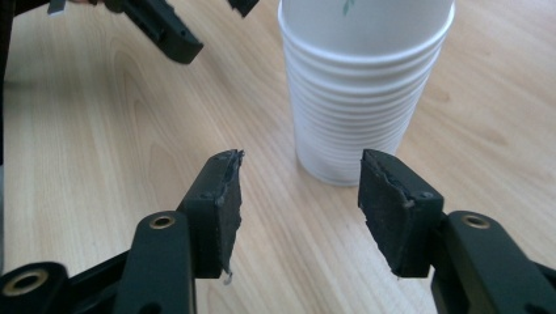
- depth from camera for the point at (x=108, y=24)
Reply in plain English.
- Roughly 0.34 m.
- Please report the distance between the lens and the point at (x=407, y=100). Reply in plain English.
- Maybe 0.13 m.
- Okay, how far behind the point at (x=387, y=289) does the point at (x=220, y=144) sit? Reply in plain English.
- 0.07 m.
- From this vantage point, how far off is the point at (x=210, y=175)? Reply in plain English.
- 0.08 m or so.
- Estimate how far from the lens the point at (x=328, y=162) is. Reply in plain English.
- I'd estimate 0.18 m.
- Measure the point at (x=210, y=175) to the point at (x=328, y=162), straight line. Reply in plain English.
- My estimate is 0.11 m.
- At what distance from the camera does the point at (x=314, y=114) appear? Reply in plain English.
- 0.14 m from the camera.
